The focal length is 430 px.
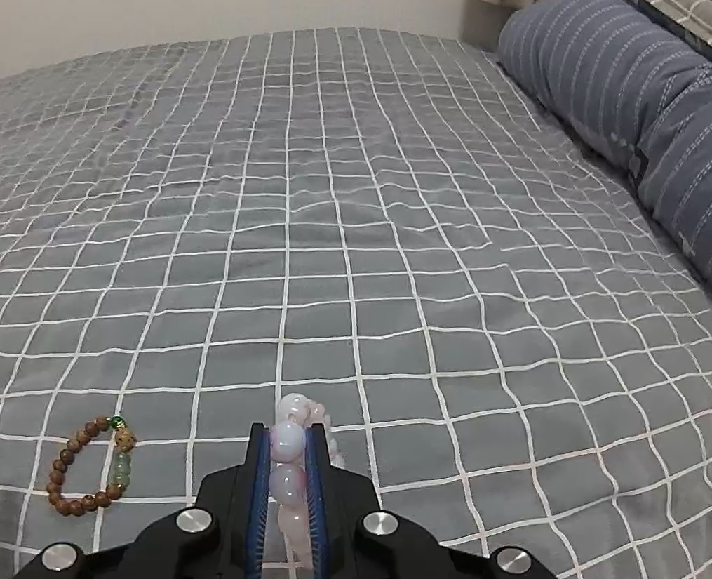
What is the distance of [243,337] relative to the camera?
282 millimetres

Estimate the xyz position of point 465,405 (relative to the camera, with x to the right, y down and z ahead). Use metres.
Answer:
(0.068, 0.069, 0.252)

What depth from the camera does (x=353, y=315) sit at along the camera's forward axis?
307 mm

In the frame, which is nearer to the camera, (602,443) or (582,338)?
(602,443)

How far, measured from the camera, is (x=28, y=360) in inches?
9.62

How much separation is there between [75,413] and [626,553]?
0.345 metres

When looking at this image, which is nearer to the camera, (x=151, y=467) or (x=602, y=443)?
(x=151, y=467)

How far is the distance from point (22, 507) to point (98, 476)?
5.2cm

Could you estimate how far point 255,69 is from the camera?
0.738 meters

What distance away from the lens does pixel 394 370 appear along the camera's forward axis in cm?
26.9

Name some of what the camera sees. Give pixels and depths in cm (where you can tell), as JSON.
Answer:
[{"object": "wooden bracelet", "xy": [90, 469]}, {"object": "pale pink bracelet", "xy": [289, 444]}, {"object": "striped pillow", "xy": [701, 155]}, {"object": "grey checked bedspread", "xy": [280, 191], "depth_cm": 44.7}]

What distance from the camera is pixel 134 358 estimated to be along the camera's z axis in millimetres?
257

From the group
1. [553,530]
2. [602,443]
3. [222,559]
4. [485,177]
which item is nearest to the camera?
[222,559]

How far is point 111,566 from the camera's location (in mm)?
56

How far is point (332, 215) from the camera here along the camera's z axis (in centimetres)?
41.6

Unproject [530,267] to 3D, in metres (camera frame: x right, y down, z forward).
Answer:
(0.161, -0.022, 0.375)

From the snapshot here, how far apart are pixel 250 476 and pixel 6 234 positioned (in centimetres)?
47.7

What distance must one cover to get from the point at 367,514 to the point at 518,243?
14.94 inches
